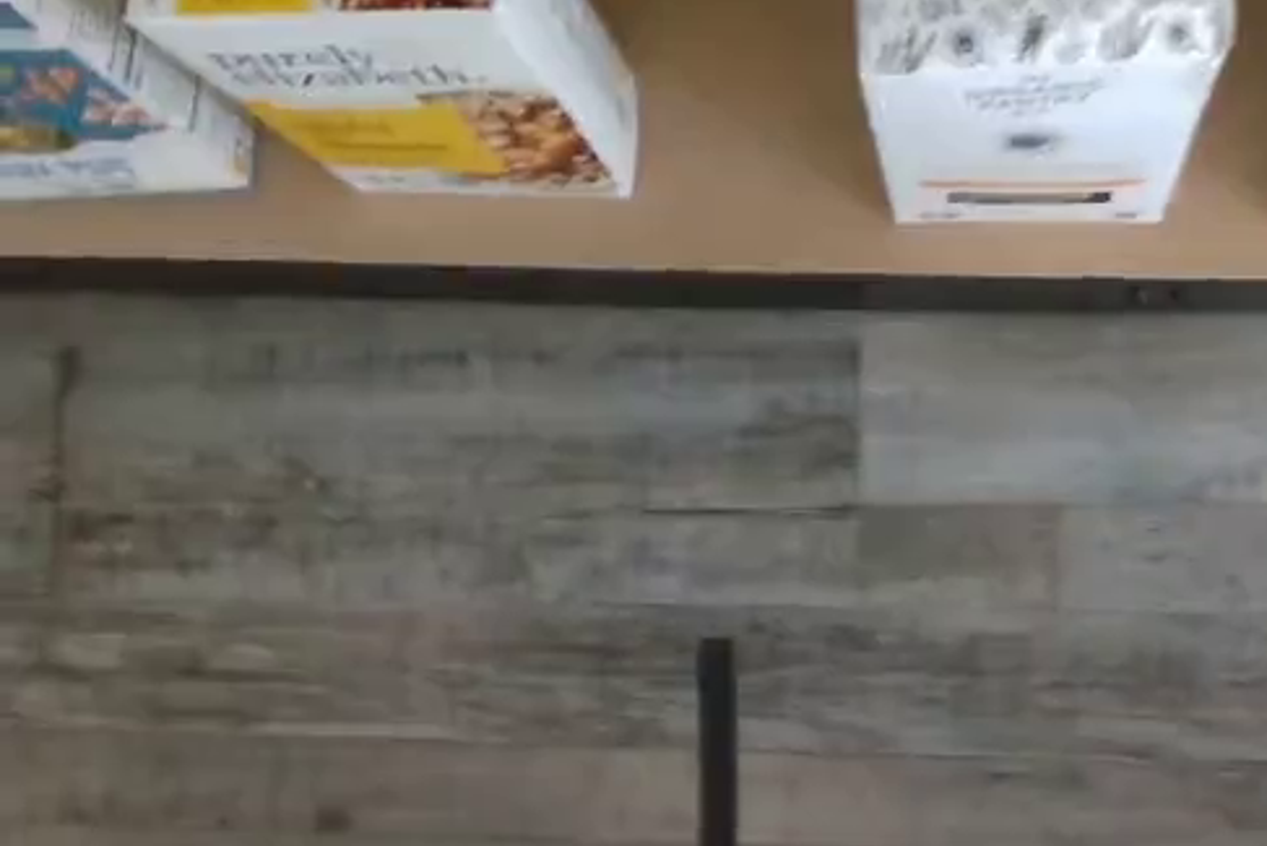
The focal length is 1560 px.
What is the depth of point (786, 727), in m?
0.776
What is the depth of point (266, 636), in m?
0.806
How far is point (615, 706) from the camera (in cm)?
78.5
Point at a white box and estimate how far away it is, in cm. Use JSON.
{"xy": [1044, 48], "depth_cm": 52.8}
